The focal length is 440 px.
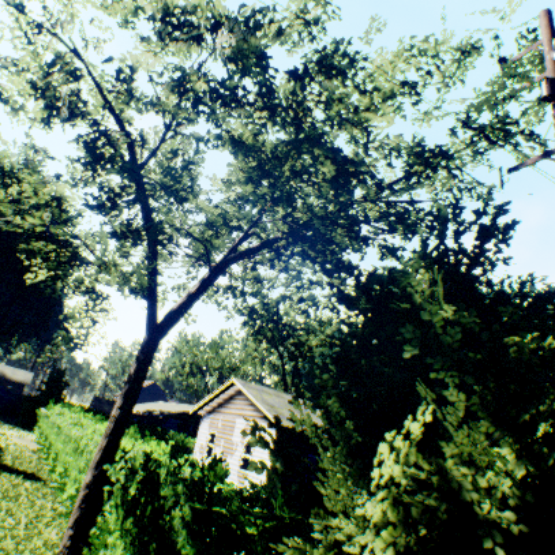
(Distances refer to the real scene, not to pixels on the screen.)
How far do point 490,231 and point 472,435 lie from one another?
8.02 ft

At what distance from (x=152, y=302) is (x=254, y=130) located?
17.3ft

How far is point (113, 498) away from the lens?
9538 mm

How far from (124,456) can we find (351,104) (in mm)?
9446

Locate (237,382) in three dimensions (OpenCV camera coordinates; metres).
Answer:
(-2.54, 6.14, 27.24)

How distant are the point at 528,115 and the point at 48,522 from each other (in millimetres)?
15965

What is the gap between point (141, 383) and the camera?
11128 millimetres

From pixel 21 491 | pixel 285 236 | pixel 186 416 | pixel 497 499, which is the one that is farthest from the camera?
pixel 186 416

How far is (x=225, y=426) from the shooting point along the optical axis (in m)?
28.2

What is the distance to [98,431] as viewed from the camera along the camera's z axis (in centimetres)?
1443

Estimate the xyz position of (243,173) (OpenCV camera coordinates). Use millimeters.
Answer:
(-1017, -3041, 12389)

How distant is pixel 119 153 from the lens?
25.5ft

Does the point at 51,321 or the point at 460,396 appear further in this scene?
the point at 51,321

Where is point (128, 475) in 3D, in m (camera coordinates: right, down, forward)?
(-3.14, 4.05, 9.36)

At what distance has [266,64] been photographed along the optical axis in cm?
588

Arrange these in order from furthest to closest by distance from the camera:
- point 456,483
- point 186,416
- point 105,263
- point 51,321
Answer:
point 51,321, point 186,416, point 105,263, point 456,483

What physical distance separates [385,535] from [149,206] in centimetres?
937

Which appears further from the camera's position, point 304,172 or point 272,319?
point 272,319

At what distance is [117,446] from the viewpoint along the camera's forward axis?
10636 millimetres

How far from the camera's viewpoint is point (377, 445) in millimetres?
4494

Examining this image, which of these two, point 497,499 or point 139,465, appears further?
point 139,465

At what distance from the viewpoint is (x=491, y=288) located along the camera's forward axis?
222 inches

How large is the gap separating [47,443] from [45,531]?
1405cm
